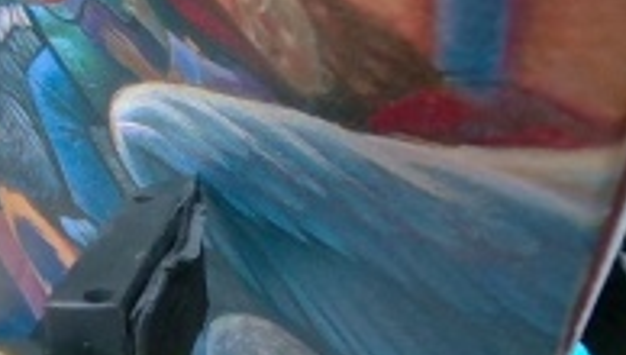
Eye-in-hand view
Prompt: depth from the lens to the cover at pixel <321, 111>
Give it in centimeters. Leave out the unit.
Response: 9.3

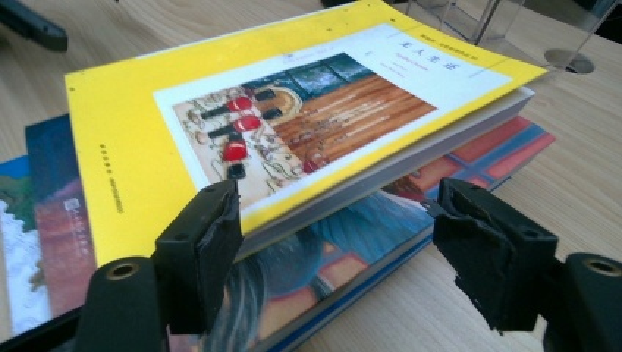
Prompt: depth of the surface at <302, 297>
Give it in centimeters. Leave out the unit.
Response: 12.1

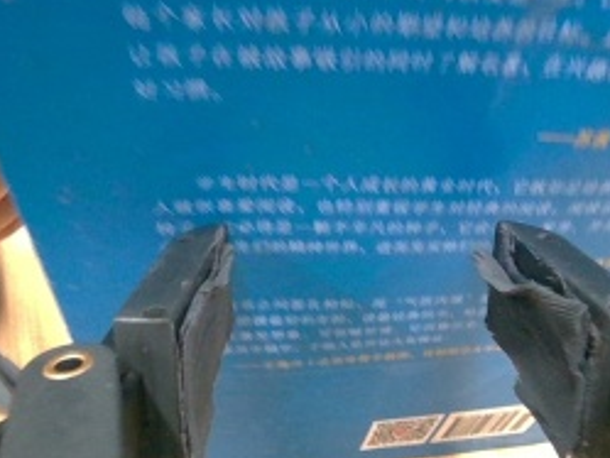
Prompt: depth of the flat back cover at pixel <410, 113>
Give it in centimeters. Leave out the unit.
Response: 9.6

